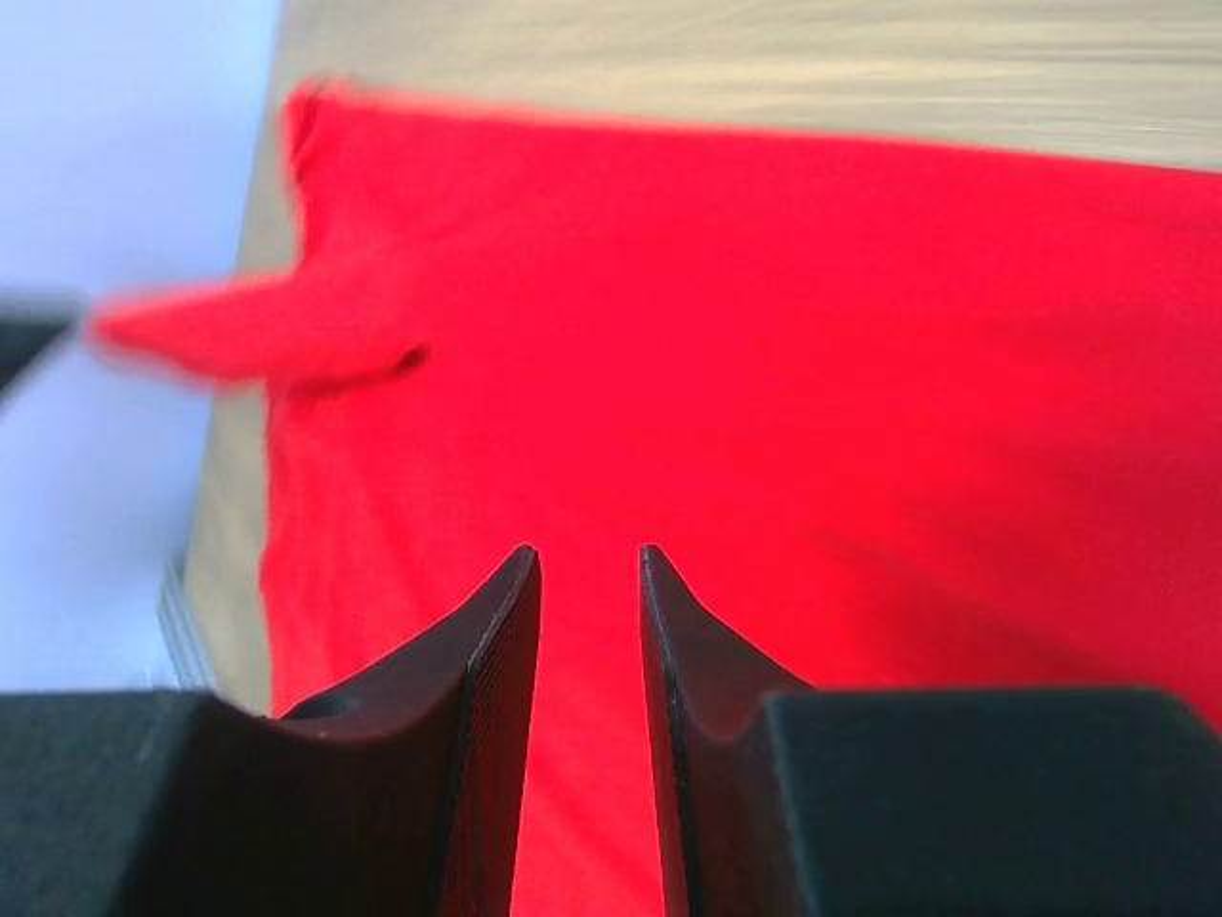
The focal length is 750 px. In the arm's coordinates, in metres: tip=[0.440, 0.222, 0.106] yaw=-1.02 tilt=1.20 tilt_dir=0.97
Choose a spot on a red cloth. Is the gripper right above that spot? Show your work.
Red cloth: pixel (898, 386)
Where the gripper would land: (819, 562)
Gap right in the image ≈ 0.028 m
Gap up in the image ≈ 0.044 m
Image right, in the arm's axes = (cos(yaw), sin(yaw)) = (cos(-1.02), sin(-1.02)) = (0.523, -0.852)
Image up, in the arm's axes = (-sin(yaw), cos(yaw)) = (0.852, 0.523)
Move = gap right × image right + gap up × image up = 0.028 × (0.523, -0.852) + 0.044 × (0.852, 0.523) = (0.052, -0.001) m
Target = tip + move = (0.440, 0.222) + (0.052, -0.001) = (0.492, 0.221) m
Distance to move = √(0.052² + (-0.001)²) = 0.052 m
Lined up (within 0.02 m)? 0.052 ≥ 0.02, so no
